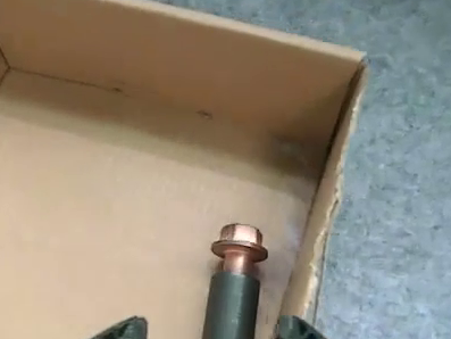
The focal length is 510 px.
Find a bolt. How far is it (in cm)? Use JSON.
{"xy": [241, 249], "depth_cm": 18.4}
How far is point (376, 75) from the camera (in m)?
0.23
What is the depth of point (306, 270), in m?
0.16
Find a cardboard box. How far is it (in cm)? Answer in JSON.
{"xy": [32, 188], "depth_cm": 21.5}
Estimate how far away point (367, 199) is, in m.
0.20
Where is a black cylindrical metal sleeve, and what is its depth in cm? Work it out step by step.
Position in the image: (228, 329)
Edge pixels: (205, 321), (253, 328)
Size in the image = sqrt((253 - 205)**2 + (328 - 321)**2) = 49 px
True size ~ 1.7 cm
Depth = focal length * true size / size in the image = 510 * 1.7 / 49 = 17.7 cm
